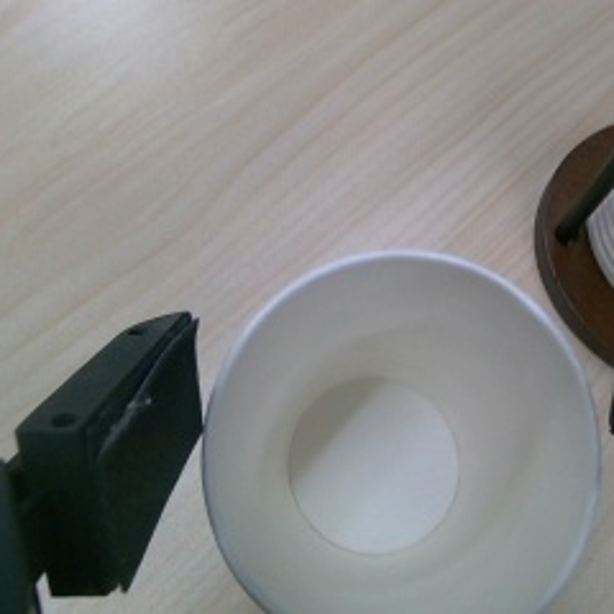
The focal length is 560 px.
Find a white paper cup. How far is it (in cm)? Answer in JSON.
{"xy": [400, 441], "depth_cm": 17.9}
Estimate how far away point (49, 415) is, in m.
0.064
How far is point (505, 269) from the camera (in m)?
0.200
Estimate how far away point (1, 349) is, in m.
0.185
